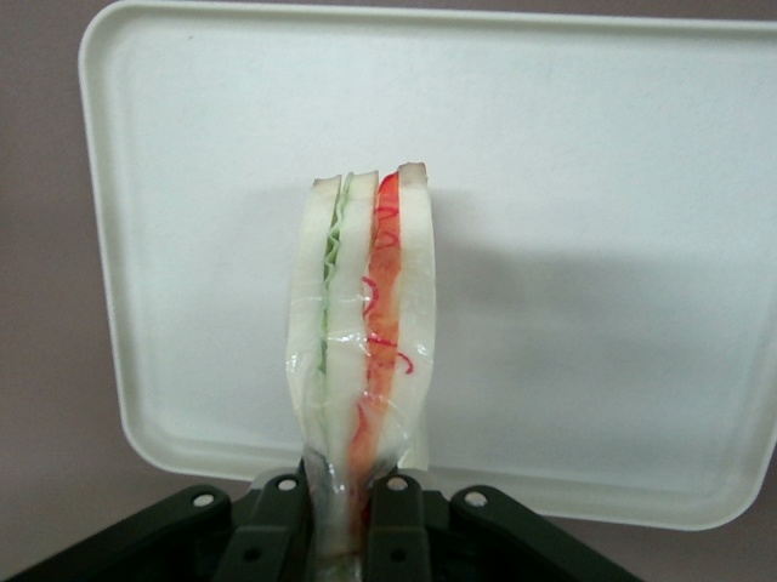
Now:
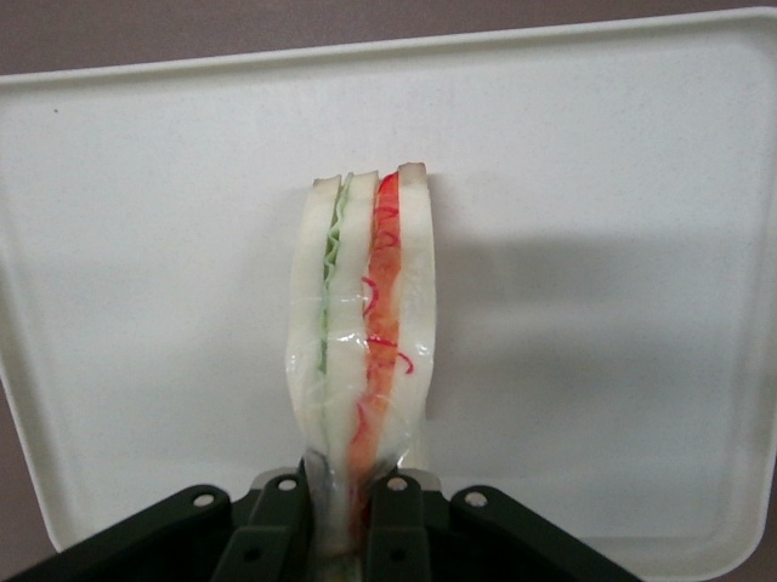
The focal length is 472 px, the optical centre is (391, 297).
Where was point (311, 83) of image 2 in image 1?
[427, 42]
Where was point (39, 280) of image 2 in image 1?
[148, 191]
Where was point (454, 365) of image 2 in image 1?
[511, 314]
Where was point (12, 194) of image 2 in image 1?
[138, 109]
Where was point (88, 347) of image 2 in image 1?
[182, 257]
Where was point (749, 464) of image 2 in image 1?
[755, 434]
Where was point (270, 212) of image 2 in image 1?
[369, 155]
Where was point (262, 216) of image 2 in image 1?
[362, 157]
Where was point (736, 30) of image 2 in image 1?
out of view
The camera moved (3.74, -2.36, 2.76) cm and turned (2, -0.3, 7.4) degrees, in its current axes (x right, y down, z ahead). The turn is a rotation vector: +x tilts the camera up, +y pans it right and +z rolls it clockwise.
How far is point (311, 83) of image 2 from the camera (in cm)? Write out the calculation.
Same point in image 1: (427, 42)
Lens distortion: small
With the camera's turn undone = (427, 42) rotated by (-2, 0.3, -7.4) degrees = (397, 60)
Parallax in x = 397 - 311 = 86 px
Pixels from centre = 397 - 391 = 6 px
Depth = (focal length * move right - pixels from centre * move ahead) / parallax = (472 * 3.74 - 6 * 2.76) / 86 = (1765.28 - 16.56) / 86 = 1748.72 / 86 = 20.3 cm
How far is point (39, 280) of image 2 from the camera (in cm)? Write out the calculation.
Same point in image 1: (148, 191)
Lens distortion: small
With the camera's turn undone = (148, 191) rotated by (-2, 0.3, -7.4) degrees = (142, 240)
Parallax in x = 142 - 39 = 103 px
Pixels from centre = 142 - 391 = -249 px
Depth = (focal length * move right - pixels from centre * move ahead) / parallax = (472 * 3.74 - (-249) * 2.76) / 103 = (1765.28 - (-687.24)) / 103 = 2452.52 / 103 = 23.8 cm
